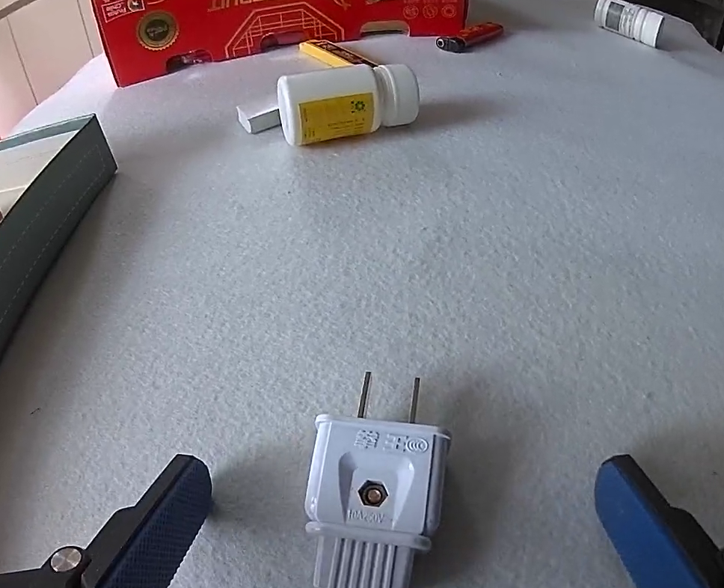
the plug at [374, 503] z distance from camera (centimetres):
9.2
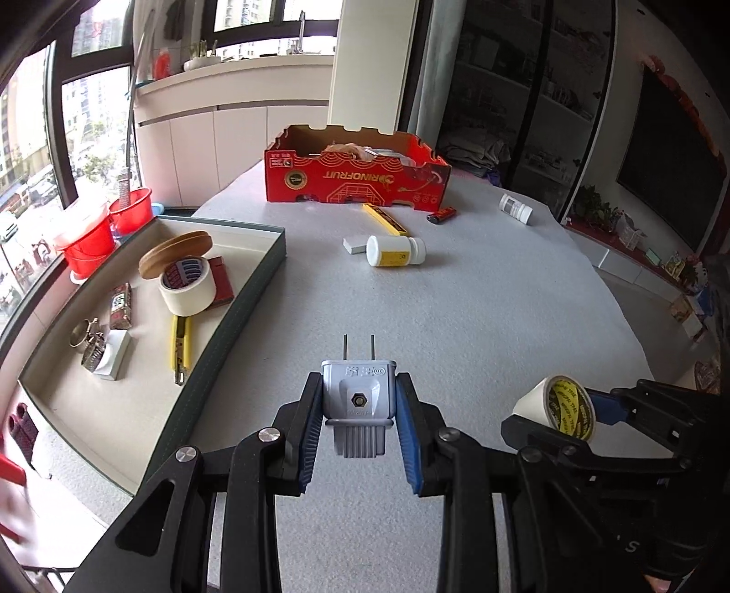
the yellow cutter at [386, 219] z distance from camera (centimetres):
38.9
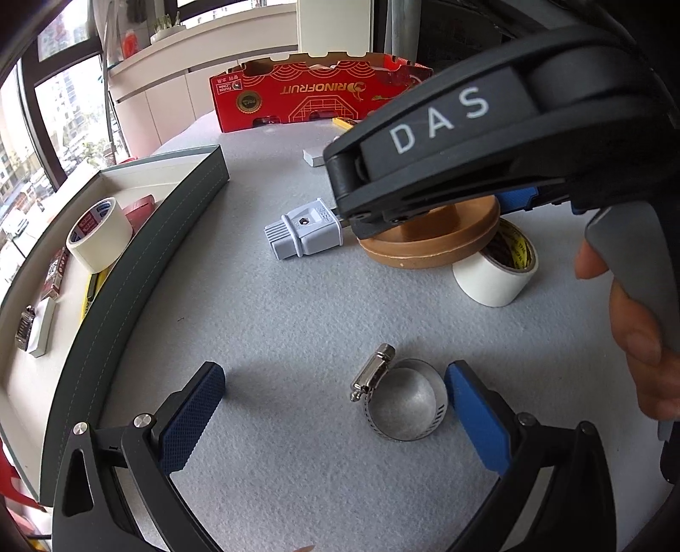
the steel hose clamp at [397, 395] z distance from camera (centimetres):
10.7
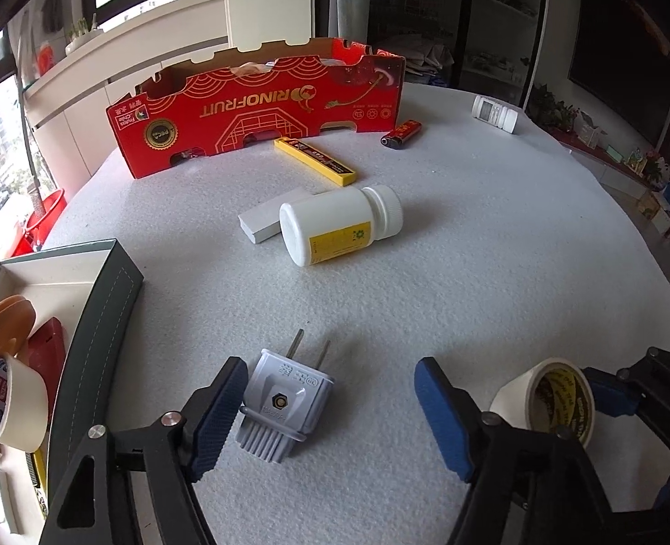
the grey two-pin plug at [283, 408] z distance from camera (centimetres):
9.4
